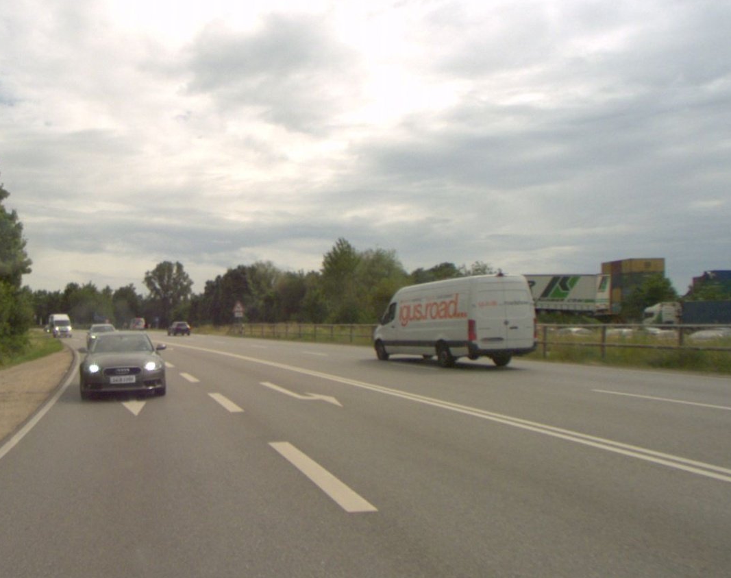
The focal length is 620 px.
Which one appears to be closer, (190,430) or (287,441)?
(287,441)

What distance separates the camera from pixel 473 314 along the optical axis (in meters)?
18.8

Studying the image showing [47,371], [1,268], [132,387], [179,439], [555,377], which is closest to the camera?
[179,439]

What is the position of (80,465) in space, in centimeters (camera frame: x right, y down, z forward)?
(-335, 210, 674)

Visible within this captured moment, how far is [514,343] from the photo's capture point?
17.4 m

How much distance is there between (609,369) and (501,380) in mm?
4272

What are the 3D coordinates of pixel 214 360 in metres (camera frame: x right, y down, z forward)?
(-6.27, 2.93, 25.21)

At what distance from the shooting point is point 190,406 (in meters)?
11.9

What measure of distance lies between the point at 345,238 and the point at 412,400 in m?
50.9

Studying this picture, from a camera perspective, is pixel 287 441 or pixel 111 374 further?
pixel 111 374

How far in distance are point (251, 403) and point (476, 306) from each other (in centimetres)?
816

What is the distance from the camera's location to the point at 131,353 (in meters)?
14.3

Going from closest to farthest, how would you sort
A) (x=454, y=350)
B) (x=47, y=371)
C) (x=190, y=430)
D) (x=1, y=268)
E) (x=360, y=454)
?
(x=360, y=454)
(x=190, y=430)
(x=454, y=350)
(x=47, y=371)
(x=1, y=268)

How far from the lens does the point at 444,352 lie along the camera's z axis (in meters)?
20.1

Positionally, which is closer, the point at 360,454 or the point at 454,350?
the point at 360,454

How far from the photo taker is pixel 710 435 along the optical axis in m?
9.91

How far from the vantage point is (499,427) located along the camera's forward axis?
10028 mm

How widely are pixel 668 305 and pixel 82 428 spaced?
268 feet

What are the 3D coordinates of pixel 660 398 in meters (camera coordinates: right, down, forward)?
(5.05, 2.10, 13.80)

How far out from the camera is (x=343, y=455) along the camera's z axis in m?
7.85

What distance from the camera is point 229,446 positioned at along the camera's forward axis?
8.16 m

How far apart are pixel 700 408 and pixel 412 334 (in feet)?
33.5

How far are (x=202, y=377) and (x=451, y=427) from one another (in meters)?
10.1
